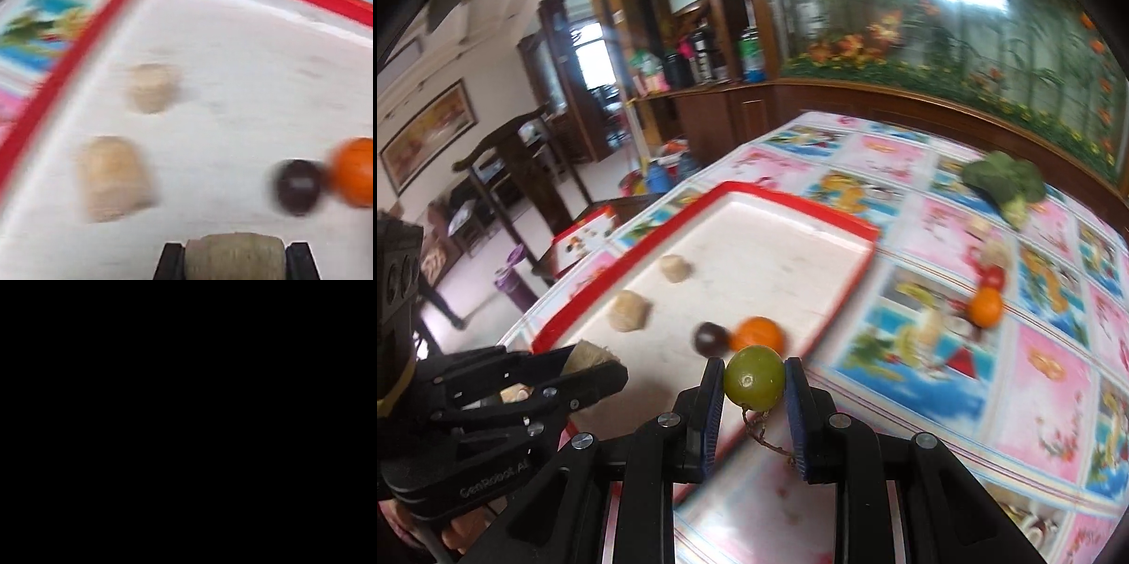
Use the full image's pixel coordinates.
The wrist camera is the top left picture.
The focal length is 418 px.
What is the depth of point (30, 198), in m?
0.18
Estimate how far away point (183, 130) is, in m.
0.22
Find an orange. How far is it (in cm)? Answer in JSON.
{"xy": [363, 169], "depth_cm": 19.4}
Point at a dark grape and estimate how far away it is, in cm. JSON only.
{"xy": [297, 185], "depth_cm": 18.9}
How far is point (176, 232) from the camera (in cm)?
18.4
